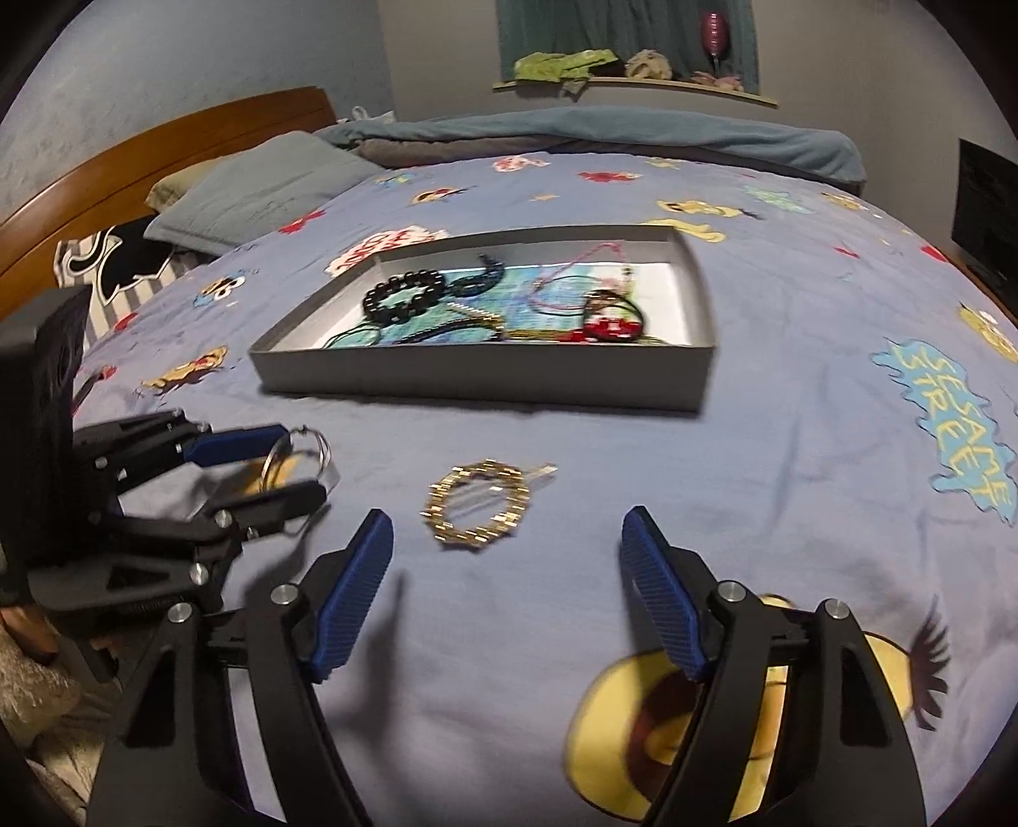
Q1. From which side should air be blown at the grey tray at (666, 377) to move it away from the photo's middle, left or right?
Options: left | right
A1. left

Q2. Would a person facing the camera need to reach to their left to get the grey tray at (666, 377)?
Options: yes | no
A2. yes

